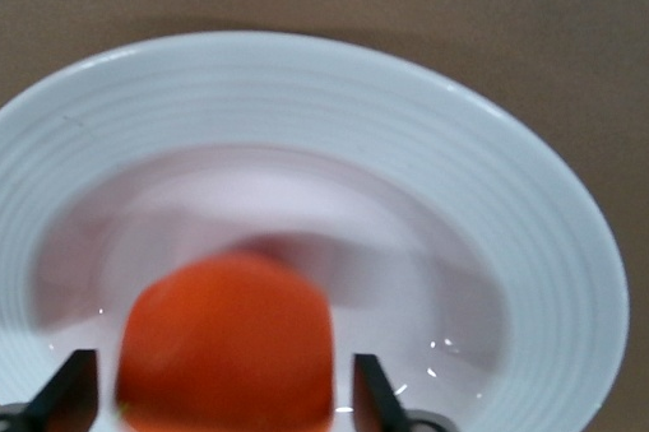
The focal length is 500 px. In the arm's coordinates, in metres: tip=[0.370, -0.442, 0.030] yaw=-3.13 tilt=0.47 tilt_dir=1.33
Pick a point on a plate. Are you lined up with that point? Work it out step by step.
Plate: at (460, 251)
Going straight down, the gripper lands at: (225, 385)
Gap right in the picture ~ 0.069 m
Gap up in the picture ~ 0.051 m
Picture right, in the arm's axes = (cos(yaw), sin(yaw)) = (cos(-3.13), sin(-3.13)) = (-1.000, -0.012)
Picture up, in the arm's axes = (-sin(yaw), cos(yaw)) = (0.012, -1.000)
Move = gap right * picture right + gap up * picture up = 0.069 * (-1.000, -0.012) + 0.051 * (0.012, -1.000) = (-0.068, -0.052) m
Goal = tip + move = (0.370, -0.442) + (-0.068, -0.052) = (0.302, -0.494) m
Length of the move = sqrt((-0.068)**2 + (-0.052)**2) = 0.086 m
Lined up (within 0.02 m)? 0.086 >= 0.02, so no
